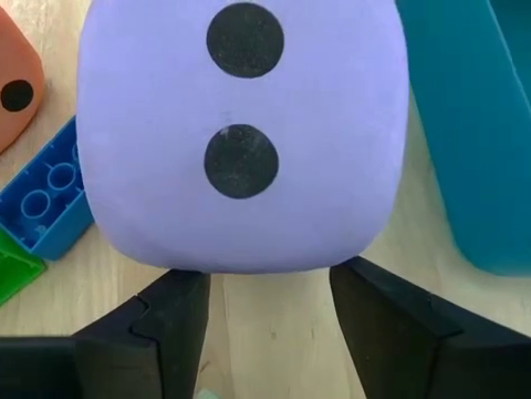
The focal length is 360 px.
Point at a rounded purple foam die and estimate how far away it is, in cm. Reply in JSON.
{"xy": [243, 95], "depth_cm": 7.5}
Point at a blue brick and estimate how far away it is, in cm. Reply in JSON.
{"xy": [39, 208], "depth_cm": 15.8}
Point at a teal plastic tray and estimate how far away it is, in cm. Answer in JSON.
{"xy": [499, 49], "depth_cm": 11.6}
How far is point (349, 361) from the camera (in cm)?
14.3
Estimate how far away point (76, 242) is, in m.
0.170
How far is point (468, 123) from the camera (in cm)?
13.8
